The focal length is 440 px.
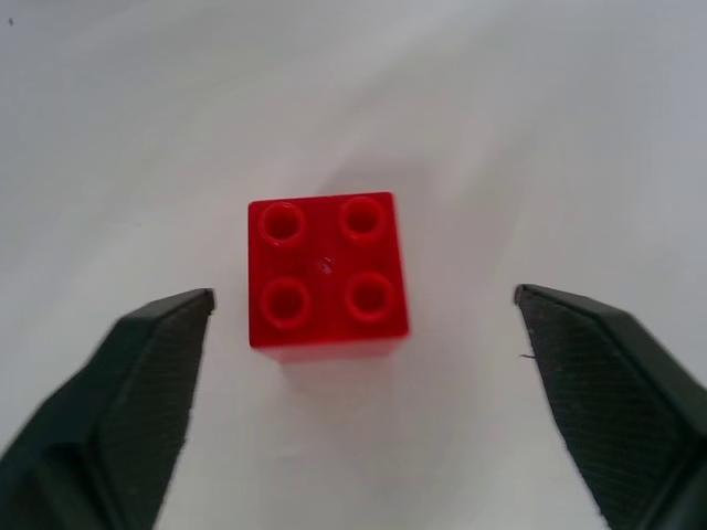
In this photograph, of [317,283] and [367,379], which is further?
[367,379]

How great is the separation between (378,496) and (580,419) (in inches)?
2.53

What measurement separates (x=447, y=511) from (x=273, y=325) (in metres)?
0.071

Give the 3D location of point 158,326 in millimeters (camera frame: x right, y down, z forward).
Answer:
(-32, 11, 73)

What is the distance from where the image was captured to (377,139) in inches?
6.06

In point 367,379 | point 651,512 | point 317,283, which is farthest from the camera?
point 367,379

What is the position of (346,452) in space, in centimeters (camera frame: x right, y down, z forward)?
(0.0, 5.4, 12.2)

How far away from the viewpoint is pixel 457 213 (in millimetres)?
144

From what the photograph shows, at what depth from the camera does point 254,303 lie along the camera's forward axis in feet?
0.328

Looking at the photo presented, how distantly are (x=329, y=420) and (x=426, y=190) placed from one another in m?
0.079

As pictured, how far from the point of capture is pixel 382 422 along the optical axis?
12.5 centimetres

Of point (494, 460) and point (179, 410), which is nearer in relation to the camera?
point (179, 410)

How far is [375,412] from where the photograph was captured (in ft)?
0.413

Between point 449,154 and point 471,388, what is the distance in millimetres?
79

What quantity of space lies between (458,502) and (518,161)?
0.361 feet

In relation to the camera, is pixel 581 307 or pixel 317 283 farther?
pixel 317 283

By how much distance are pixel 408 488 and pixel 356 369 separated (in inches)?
1.39

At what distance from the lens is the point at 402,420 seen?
0.125 meters

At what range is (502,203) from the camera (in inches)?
5.73

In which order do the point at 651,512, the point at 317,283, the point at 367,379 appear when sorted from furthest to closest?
the point at 367,379 > the point at 317,283 > the point at 651,512

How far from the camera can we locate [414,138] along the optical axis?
0.506ft

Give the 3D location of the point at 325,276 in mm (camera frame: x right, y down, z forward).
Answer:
(-5, 3, 101)

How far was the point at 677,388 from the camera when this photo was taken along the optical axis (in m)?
0.061
